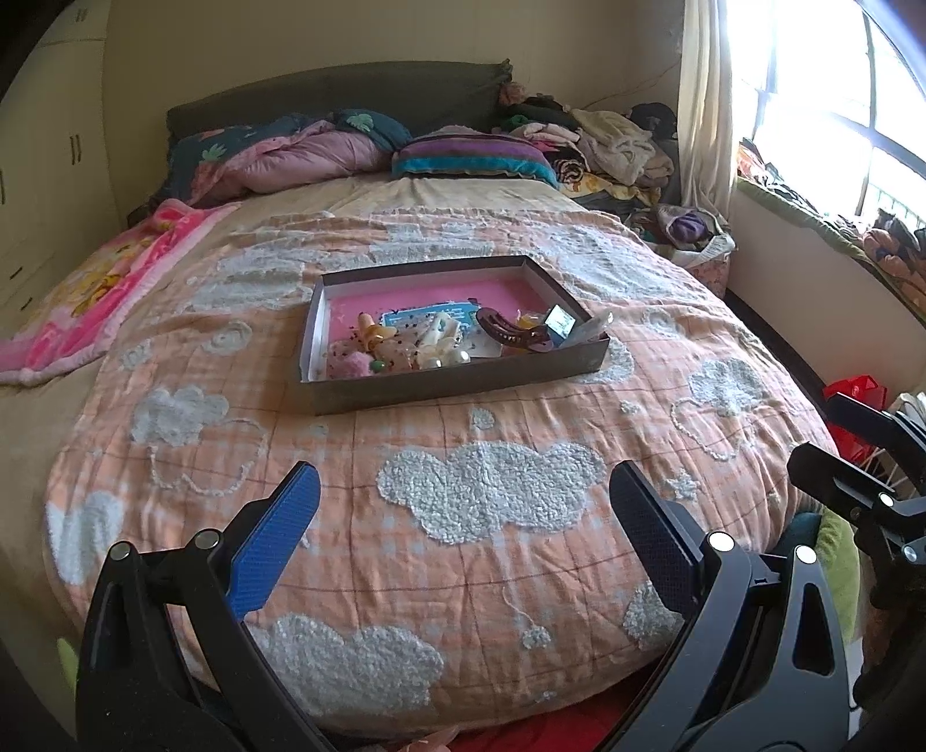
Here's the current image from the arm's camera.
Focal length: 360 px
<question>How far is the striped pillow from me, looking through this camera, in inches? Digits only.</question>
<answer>44</answer>
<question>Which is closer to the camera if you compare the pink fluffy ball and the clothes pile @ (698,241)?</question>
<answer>pink fluffy ball</answer>
